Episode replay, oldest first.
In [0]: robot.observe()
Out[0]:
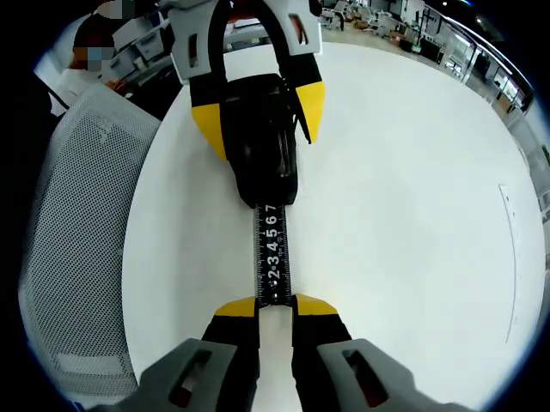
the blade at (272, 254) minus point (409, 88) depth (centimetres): -9
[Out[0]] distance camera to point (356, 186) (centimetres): 15
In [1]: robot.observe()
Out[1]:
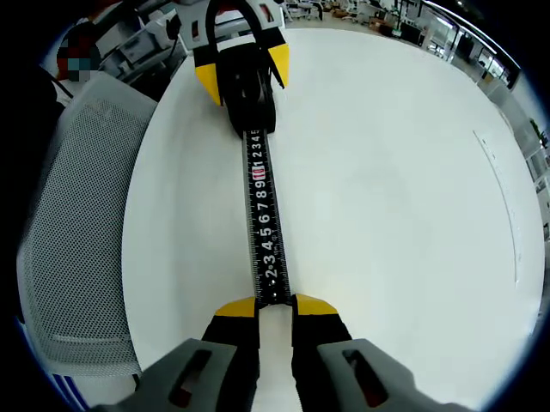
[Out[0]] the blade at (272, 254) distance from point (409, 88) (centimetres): 37
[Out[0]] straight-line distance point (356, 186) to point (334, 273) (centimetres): 8
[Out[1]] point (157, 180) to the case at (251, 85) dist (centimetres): 15
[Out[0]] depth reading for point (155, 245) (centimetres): 15
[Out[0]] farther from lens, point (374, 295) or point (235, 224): point (235, 224)
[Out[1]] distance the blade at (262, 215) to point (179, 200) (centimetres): 9
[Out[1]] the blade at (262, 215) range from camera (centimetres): 13
